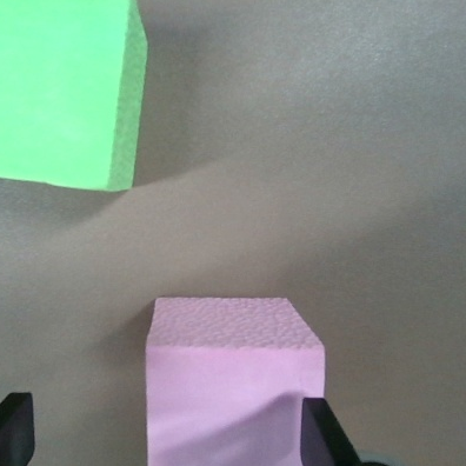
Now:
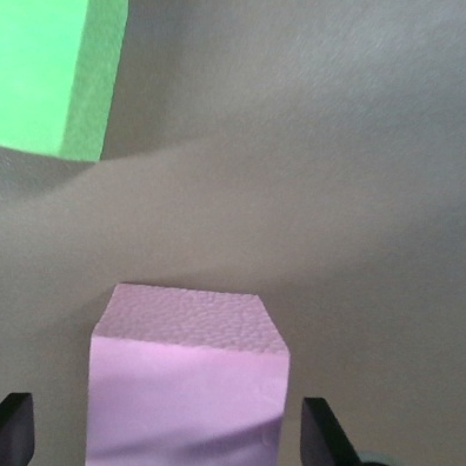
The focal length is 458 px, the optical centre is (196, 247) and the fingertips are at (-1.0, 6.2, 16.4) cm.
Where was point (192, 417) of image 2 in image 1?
[240, 412]
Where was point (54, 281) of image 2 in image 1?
[98, 300]
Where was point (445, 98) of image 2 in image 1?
[443, 101]
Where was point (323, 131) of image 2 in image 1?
[333, 142]
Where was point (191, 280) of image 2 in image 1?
[223, 289]
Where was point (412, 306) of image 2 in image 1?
[431, 296]
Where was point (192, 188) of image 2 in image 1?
[218, 205]
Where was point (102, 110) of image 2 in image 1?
[133, 142]
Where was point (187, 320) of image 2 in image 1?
[227, 325]
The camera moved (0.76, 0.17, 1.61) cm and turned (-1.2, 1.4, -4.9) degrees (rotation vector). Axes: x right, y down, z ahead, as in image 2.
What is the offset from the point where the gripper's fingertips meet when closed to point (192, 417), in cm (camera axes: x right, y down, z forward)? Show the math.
In image 1: (240, 412)
Lens distortion: small
With the camera's turn undone = (240, 412) rotated by (1.2, -1.4, 4.9) degrees = (215, 404)
Shift in x = 215 - 192 = 23 px
Pixels from centre = 215 - 196 = 19 px
Depth = (focal length * move right - pixels from centre * move ahead) / shift = (458 * 0.76 - 19 * 1.61) / 23 = (348.08 - 30.59) / 23 = 317.49 / 23 = 13.8 cm
Right of the camera = (x - centre x) * depth / focal length = (192 - 196) * 13.8 / 458 = -0.1 cm
Down from the camera = (y - centre y) * depth / focal length = (417 - 247) * 13.8 / 458 = 5.1 cm
From the fingertips = (right, down, depth) - fingertips = (-0.1, 5.1, 13.8) - (-1.0, 6.2, 16.4) = (0.9, -1.1, -2.6) cm
Between the fingers? maybe
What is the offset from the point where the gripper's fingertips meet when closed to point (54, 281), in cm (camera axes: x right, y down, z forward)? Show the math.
In image 1: (98, 300)
Lens distortion: small
With the camera's turn undone = (98, 300) rotated by (1.2, -1.4, 4.9) degrees = (83, 282)
Shift in x = 83 - 54 = 29 px
Pixels from centre = 83 - 196 = -113 px
Depth = (focal length * move right - pixels from centre * move ahead) / shift = (458 * 0.76 - (-113) * 1.61) / 29 = (348.08 - (-181.93)) / 29 = 530.01 / 29 = 18.3 cm
Right of the camera = (x - centre x) * depth / focal length = (54 - 196) * 18.3 / 458 = -5.7 cm
Down from the camera = (y - centre y) * depth / focal length = (281 - 247) * 18.3 / 458 = 1.4 cm
From the fingertips = (right, down, depth) - fingertips = (-5.7, 1.4, 18.3) - (-1.0, 6.2, 16.4) = (-4.7, -4.8, 1.9) cm
Between the fingers? no
